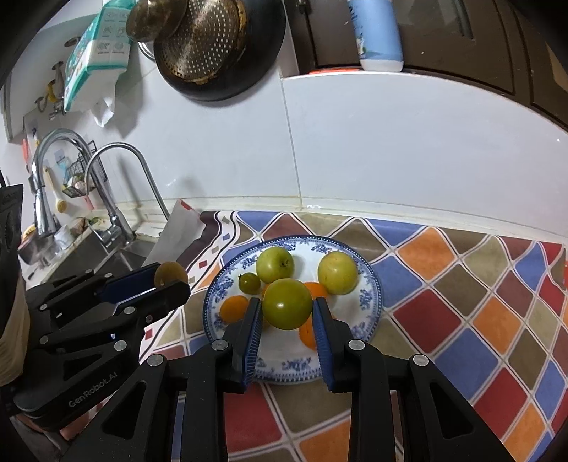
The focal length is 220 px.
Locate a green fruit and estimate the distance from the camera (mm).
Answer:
(287,303), 111 mm

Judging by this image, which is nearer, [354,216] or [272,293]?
[272,293]

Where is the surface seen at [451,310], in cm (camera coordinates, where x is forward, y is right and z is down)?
(20.2, 20.0, 8.0)

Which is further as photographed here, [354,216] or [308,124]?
[354,216]

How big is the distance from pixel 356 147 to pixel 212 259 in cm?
28.0

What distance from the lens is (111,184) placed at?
1.798 ft

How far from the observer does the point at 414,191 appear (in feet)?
0.86

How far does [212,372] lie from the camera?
0.202ft

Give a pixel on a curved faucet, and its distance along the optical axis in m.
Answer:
(105, 192), 0.411 m

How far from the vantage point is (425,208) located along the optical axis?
0.889 feet

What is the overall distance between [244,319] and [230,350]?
0.02 m

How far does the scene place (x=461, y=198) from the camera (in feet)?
0.77

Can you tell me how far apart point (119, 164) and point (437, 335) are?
78.3 cm

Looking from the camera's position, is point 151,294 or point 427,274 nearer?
point 151,294

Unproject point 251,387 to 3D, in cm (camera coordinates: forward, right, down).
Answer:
(18.3, -3.5, 14.2)

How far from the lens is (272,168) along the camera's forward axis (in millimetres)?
328

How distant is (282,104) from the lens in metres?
0.25

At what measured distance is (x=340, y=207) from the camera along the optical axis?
0.32 meters

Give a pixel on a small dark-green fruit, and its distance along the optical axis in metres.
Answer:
[249, 282], 0.269 metres
